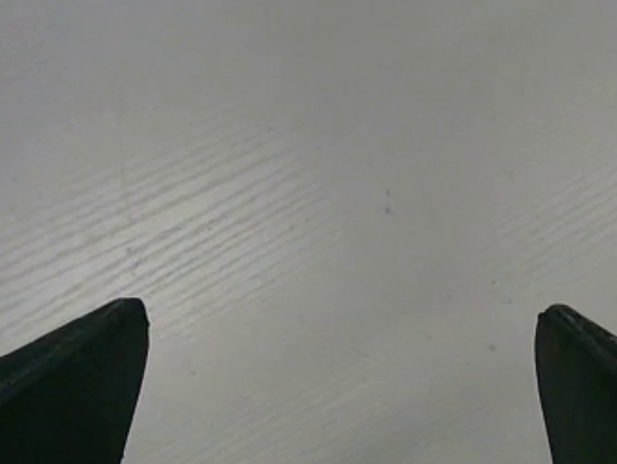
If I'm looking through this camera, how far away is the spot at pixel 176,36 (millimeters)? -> 313
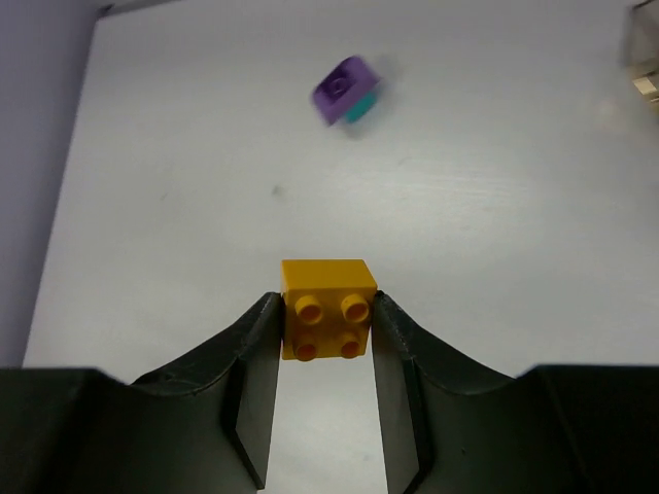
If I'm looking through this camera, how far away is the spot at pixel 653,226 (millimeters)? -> 268
